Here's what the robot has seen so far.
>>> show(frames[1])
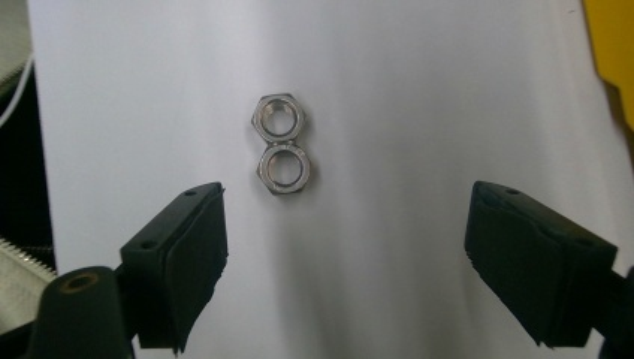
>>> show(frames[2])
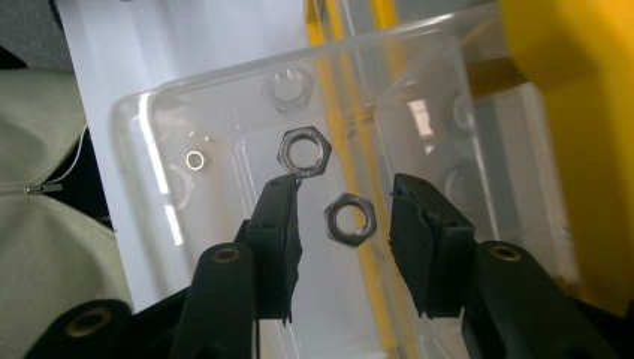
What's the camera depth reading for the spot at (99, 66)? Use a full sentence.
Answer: The spot at (99, 66) has a depth from the camera of 345 millimetres.
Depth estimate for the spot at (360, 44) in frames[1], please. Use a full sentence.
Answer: The estimated depth of the spot at (360, 44) in frames[1] from the camera is 149 millimetres.
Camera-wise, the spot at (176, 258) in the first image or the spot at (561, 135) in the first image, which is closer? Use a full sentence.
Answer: For the spot at (176, 258) in the first image versus the spot at (561, 135) in the first image, closer to the camera is the spot at (176, 258) in the first image.
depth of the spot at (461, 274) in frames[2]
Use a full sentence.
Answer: The spot at (461, 274) in frames[2] is at a depth of 75 millimetres.
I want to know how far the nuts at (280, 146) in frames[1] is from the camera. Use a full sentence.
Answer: The depth at the nuts at (280, 146) in frames[1] is 140 millimetres.
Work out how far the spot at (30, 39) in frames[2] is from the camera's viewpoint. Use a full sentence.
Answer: The distance from the camera to the spot at (30, 39) in frames[2] is 964 millimetres.
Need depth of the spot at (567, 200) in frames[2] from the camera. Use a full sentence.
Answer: The camera is separated from the spot at (567, 200) in frames[2] by 67 millimetres.
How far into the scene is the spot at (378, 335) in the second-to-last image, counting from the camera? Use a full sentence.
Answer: From where the picture was taken, the spot at (378, 335) in the second-to-last image is about 142 millimetres away.
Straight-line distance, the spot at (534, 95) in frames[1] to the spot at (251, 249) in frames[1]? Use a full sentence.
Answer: The spot at (534, 95) in frames[1] and the spot at (251, 249) in frames[1] are 147 millimetres apart.
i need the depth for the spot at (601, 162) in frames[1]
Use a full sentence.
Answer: Along the camera's viewing axis, the spot at (601, 162) in frames[1] is 149 millimetres out.
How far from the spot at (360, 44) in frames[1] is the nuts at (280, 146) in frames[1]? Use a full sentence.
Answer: From the nuts at (280, 146) in frames[1] to the spot at (360, 44) in frames[1] it is 60 millimetres.
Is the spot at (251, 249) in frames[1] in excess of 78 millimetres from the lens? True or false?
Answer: true
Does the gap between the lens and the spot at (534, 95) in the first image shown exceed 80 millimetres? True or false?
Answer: true
